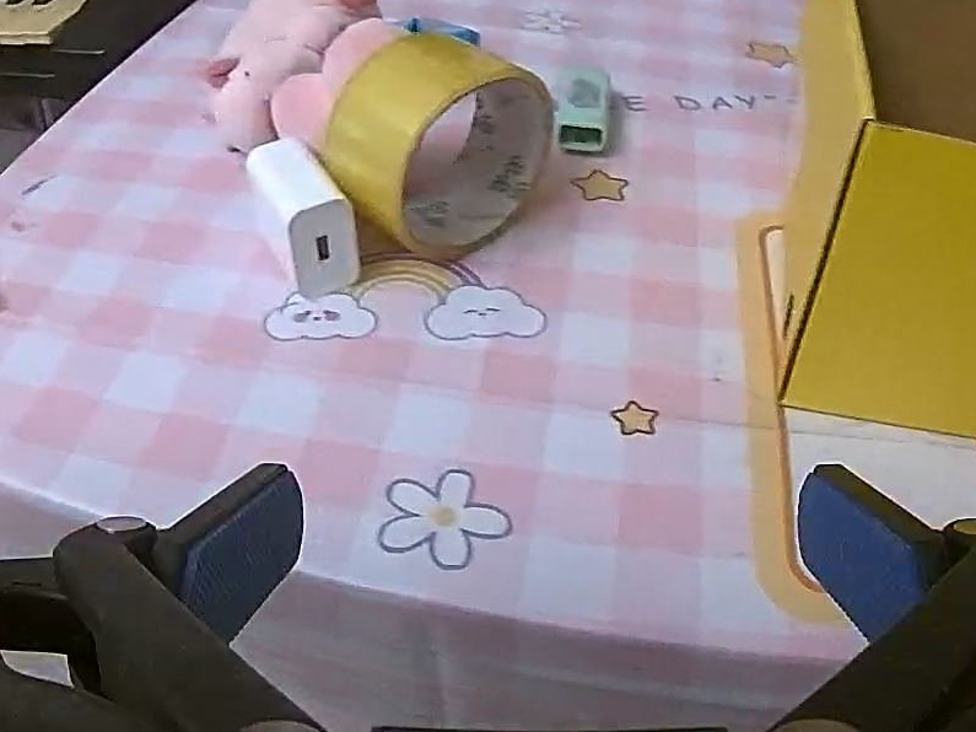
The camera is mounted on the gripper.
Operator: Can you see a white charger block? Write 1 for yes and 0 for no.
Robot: 1
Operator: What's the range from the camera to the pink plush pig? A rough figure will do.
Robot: 41 centimeters
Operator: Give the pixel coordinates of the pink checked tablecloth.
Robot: (x=210, y=353)
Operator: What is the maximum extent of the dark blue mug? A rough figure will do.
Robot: dark blue mug not found
